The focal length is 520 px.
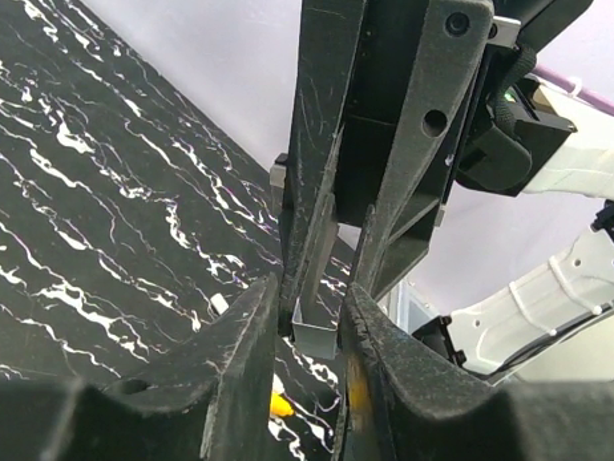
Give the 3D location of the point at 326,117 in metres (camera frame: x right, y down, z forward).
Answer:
(0.007, -0.039, 0.181)

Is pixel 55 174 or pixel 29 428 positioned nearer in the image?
pixel 29 428

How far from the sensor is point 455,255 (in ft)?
2.87

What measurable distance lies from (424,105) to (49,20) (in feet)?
2.03

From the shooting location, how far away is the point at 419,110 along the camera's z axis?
177 millimetres

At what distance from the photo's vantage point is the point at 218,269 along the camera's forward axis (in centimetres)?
59.5

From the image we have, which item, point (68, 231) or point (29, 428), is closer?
point (29, 428)

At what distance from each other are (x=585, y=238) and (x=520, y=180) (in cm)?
24.1

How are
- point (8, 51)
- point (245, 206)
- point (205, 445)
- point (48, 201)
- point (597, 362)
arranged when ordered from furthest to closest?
1. point (597, 362)
2. point (245, 206)
3. point (8, 51)
4. point (48, 201)
5. point (205, 445)

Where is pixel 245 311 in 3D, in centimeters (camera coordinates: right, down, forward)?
(-1.3, 1.8, 11.5)

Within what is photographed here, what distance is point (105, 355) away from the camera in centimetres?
43.4

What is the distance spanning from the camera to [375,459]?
66 mm

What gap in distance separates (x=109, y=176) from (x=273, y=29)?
1.060ft

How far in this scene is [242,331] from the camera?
10.1 centimetres

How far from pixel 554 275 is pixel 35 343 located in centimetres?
47.7

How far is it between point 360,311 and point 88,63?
639mm

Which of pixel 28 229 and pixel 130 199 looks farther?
pixel 130 199

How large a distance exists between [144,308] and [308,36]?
14.61 inches

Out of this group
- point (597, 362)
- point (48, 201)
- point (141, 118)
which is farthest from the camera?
point (597, 362)

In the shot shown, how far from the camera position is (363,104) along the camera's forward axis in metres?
0.20

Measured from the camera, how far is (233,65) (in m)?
0.76

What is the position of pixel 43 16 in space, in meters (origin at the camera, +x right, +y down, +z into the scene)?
(-0.321, -0.260, 0.630)

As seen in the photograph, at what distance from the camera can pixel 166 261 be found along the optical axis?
544 millimetres
